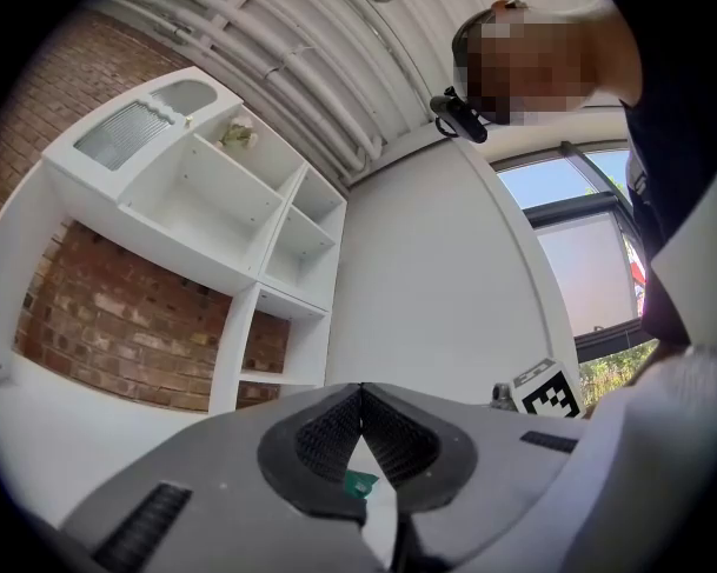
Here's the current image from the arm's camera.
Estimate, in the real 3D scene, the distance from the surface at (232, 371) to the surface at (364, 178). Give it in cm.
200.7 centimetres.
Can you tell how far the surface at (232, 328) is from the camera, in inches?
18.5 inches.
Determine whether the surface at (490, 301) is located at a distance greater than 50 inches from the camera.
No.
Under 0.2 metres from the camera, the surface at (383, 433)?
Yes.
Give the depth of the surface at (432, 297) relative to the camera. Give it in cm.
81.8 centimetres.
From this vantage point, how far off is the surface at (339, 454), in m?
0.074 metres.
